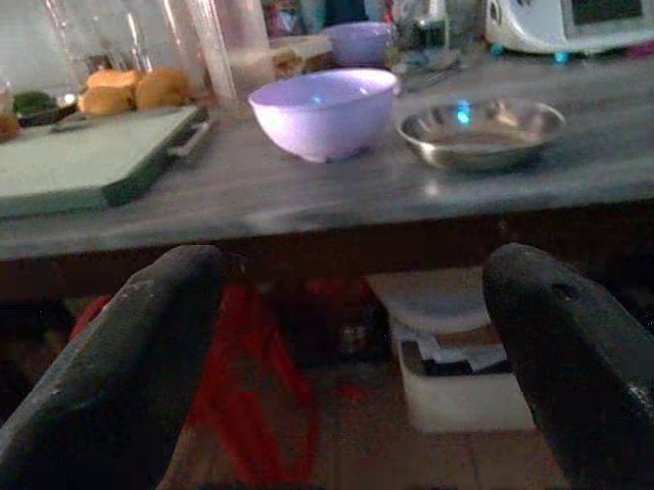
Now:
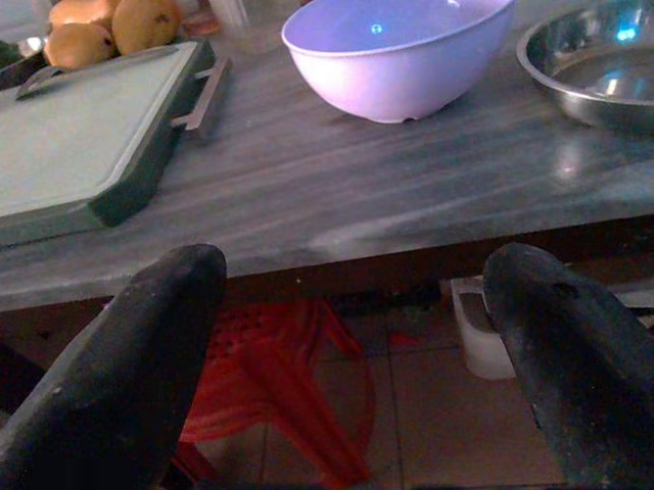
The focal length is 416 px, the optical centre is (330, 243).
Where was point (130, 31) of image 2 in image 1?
[148, 95]
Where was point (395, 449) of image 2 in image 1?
out of view
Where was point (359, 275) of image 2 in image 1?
[278, 247]
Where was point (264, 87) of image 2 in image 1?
[240, 137]
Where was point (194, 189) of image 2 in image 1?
[177, 190]
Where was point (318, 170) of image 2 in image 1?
[262, 183]
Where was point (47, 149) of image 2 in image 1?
[73, 160]
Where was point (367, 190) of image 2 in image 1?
[290, 193]
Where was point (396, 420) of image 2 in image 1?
[338, 468]
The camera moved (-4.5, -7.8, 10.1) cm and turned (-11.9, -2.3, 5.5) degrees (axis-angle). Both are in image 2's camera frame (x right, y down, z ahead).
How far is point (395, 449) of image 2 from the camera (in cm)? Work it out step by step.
In image 1: out of view, so can't triangulate
Depth by eye ≈ 79.3 cm
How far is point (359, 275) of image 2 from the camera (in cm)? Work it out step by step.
In image 1: (278, 247)
Lens distortion: small
Corrected for the turn = (278, 247) rotated by (11.9, 2.3, -5.5) degrees = (291, 164)
Disparity in y = 164 - 275 = -111 px
Pixels from centre = 164 - 243 = -79 px
Depth = (focal length * move down - pixels from centre * move ahead) / disparity = (416 * (-7.8) - (-79) * 10.1) / (-111) = (-3244.8 - (-797.9)) / (-111) = -2446.9 / (-111) = 22.0 cm
